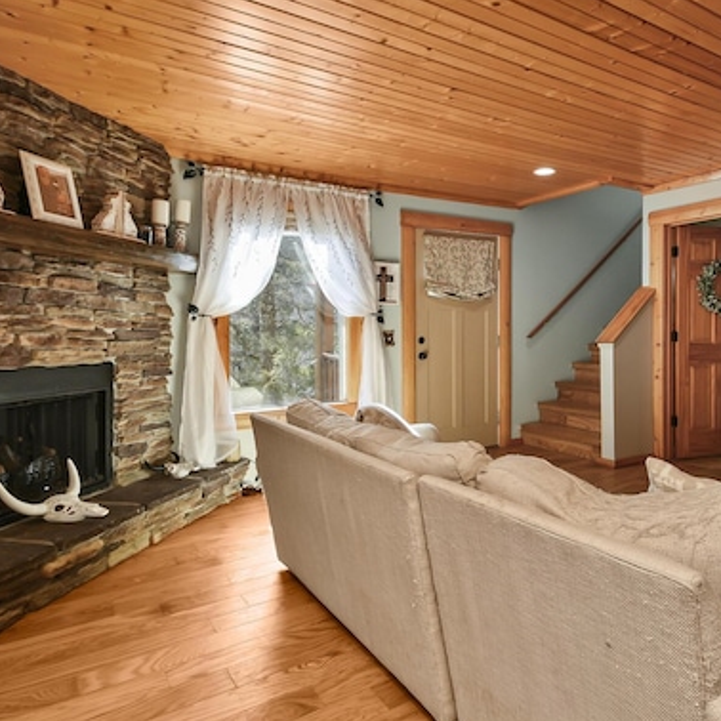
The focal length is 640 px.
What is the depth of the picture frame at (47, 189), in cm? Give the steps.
Opposite edges: (20, 150), (83, 228)
Real size ~ 47.3 cm
Size in the image = sqrt((83 - 20)**2 + (228 - 150)**2) = 100 px
Depth = focal length * real size / size in the image = 640 * 47.3 / 100 = 302.7 cm
